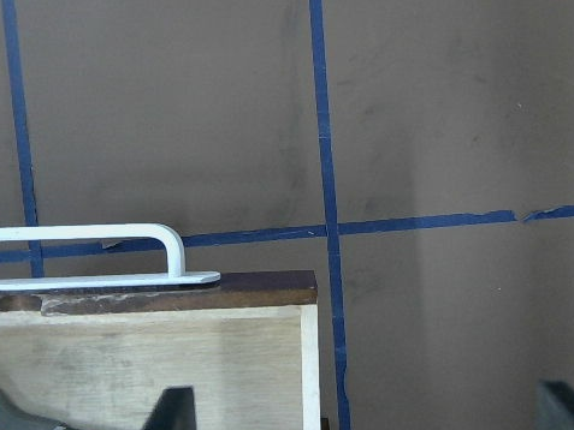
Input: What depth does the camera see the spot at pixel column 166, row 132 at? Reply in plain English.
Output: 45.8 centimetres from the camera.
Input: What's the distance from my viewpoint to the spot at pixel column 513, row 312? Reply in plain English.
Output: It's about 47.0 centimetres away.
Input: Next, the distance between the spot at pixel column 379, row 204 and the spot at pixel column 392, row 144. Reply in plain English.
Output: Approximately 5.1 centimetres.
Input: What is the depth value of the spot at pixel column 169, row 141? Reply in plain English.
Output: Estimated at 45.9 centimetres.
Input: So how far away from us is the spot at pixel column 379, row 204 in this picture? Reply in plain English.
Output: Around 46.1 centimetres.
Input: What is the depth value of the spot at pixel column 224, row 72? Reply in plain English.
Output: It's roughly 45.0 centimetres from the lens.
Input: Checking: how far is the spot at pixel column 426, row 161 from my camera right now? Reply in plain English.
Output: 45.5 centimetres from the camera.
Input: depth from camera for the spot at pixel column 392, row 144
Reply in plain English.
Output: It's about 45.4 centimetres away.
